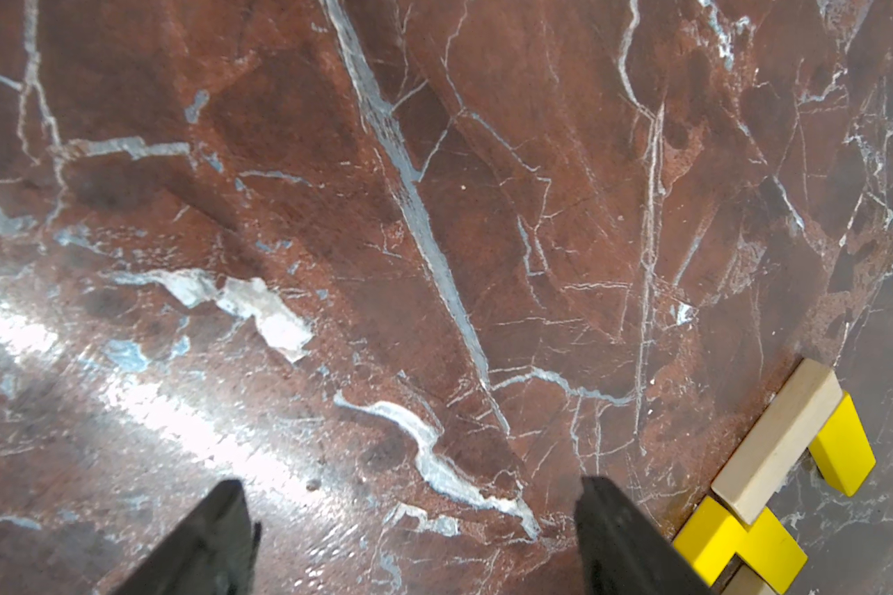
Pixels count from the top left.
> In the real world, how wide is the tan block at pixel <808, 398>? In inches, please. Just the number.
1.2
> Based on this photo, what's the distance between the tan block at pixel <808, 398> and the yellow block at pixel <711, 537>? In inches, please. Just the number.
3.5
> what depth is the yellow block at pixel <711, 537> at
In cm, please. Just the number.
25.0
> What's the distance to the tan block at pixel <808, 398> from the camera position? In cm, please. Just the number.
25.5
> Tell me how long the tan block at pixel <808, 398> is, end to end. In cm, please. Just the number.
9.1
